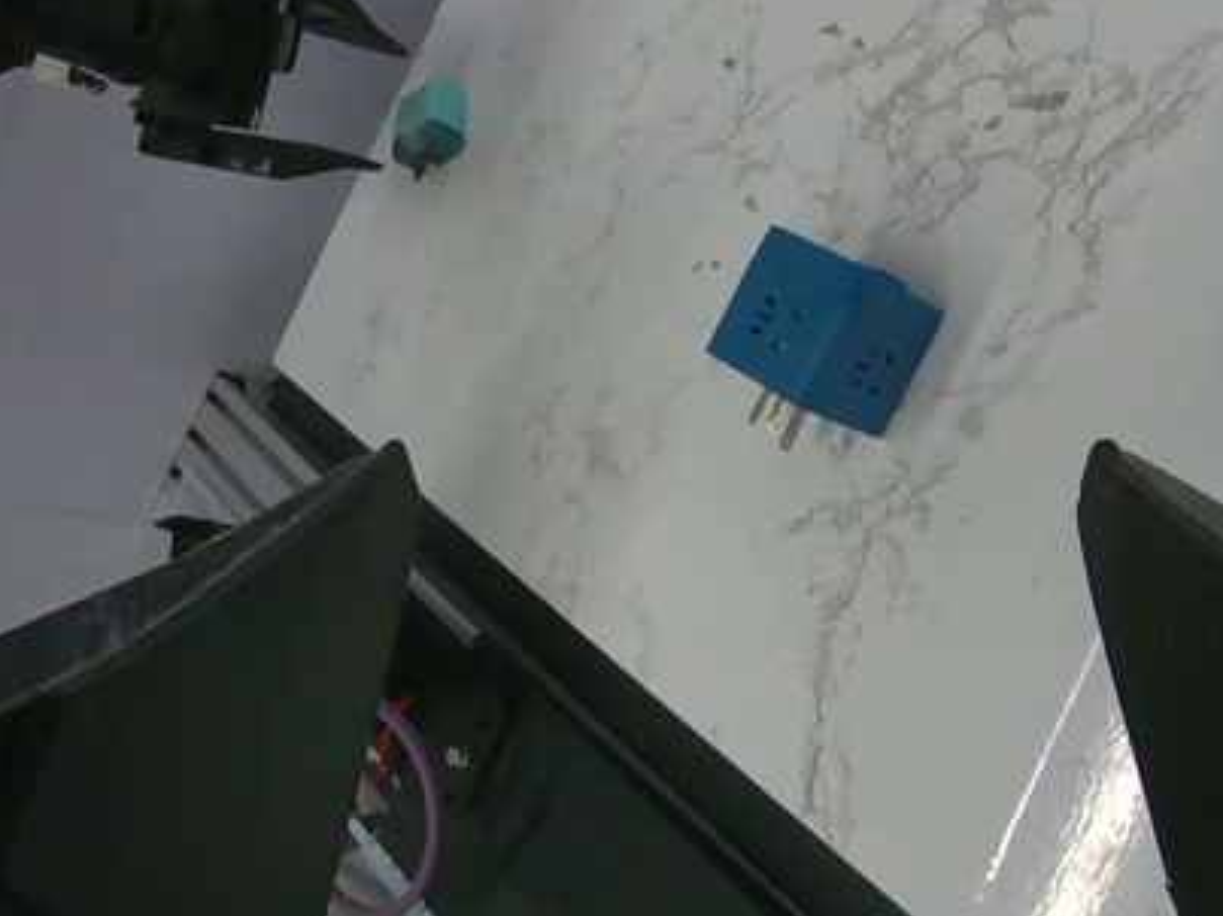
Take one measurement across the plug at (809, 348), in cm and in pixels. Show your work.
Physical span: about 7.9 cm
Edges: (727, 307), (903, 395)
Apparent span = sqrt((903 - 727)^2 + (395 - 307)^2) = 197 px
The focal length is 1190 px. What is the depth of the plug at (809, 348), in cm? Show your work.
Distance = focal length * physical span / apparent span = 1190 * 7.9 / 197 = 47.7 cm
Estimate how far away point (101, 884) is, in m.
0.079
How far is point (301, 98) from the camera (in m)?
0.814
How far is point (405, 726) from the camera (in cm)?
57.4
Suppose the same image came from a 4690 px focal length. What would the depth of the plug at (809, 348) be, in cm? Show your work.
Distance = focal length * physical span / apparent span = 4690 * 7.9 / 197 = 188.1 cm
